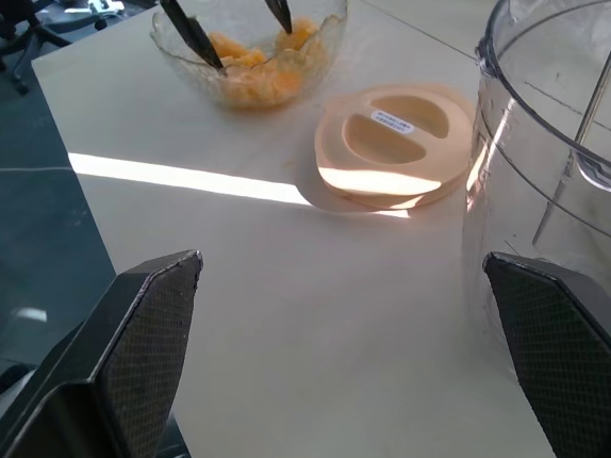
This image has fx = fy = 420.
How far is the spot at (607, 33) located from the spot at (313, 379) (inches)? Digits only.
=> 8.6
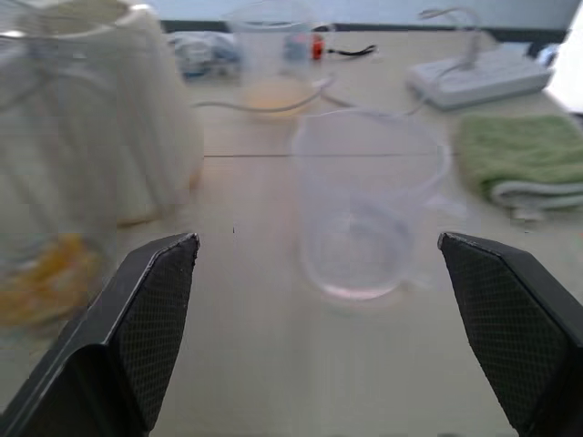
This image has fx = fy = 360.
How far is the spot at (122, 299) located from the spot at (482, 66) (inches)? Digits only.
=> 21.3
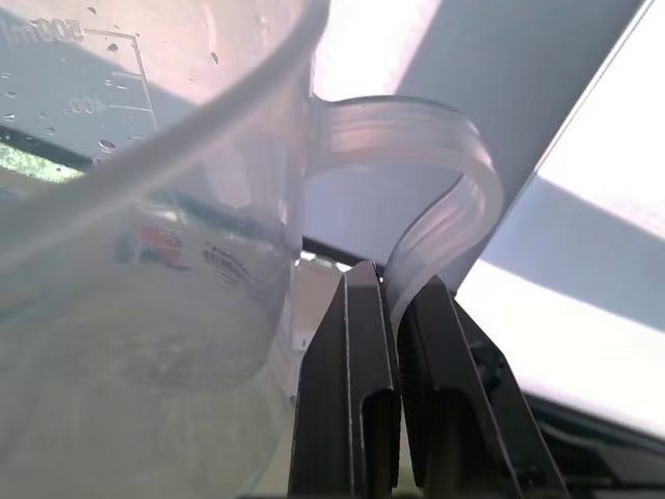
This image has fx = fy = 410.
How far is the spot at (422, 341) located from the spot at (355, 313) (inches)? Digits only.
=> 0.5
